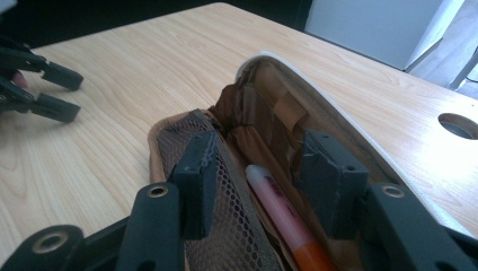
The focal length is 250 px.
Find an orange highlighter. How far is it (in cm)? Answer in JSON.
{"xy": [311, 256], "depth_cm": 16.9}
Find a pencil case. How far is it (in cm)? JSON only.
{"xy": [273, 110], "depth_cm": 20.2}
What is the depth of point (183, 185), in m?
0.075
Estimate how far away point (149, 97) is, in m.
0.325
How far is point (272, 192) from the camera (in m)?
0.205
